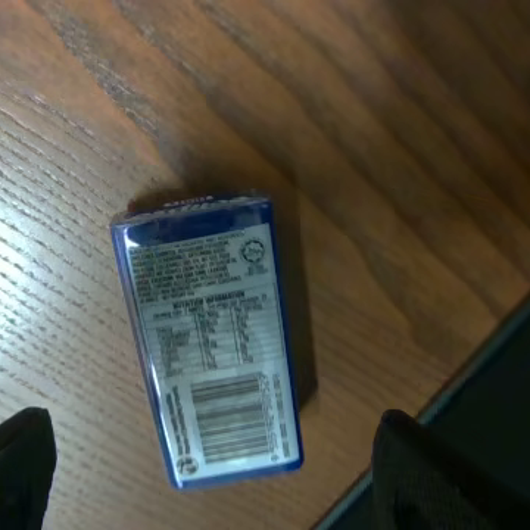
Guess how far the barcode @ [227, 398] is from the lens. 0.123 m.
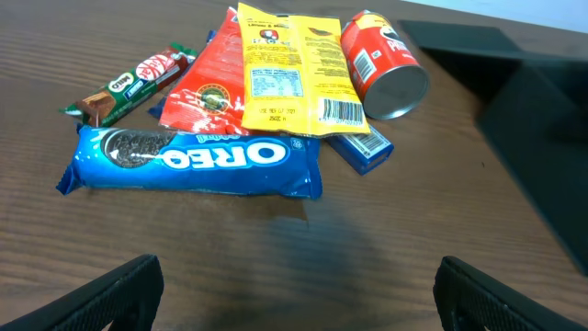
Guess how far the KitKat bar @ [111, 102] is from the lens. 0.259 m.
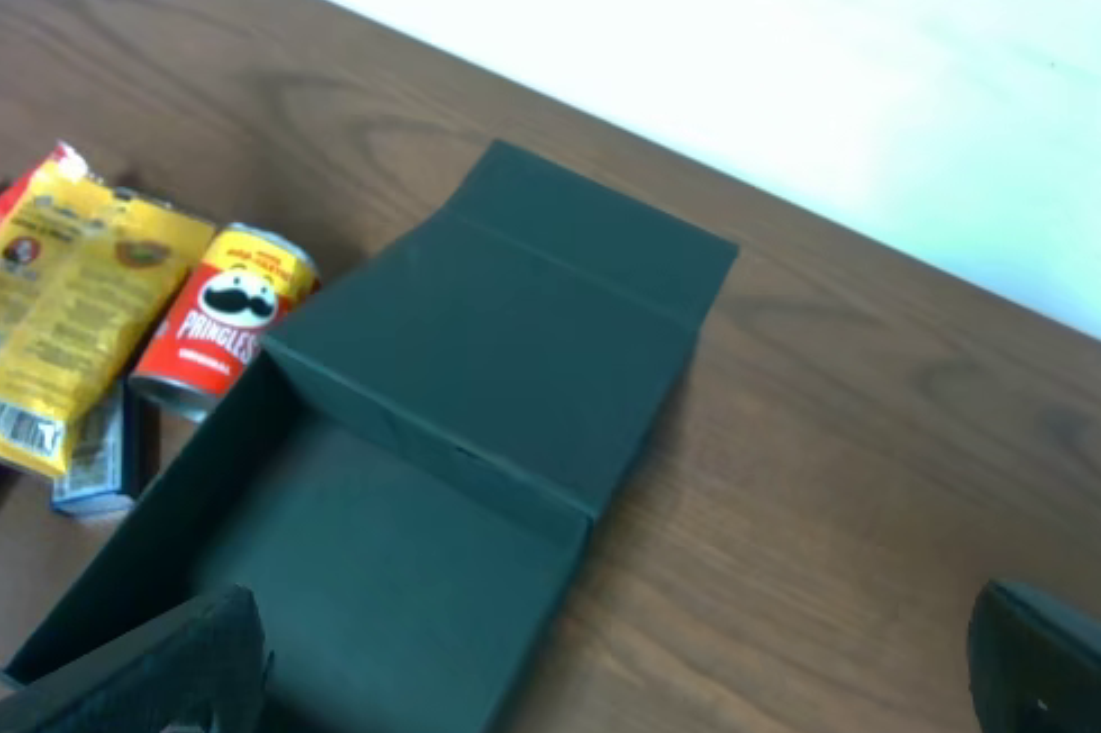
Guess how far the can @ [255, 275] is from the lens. 0.410 m.
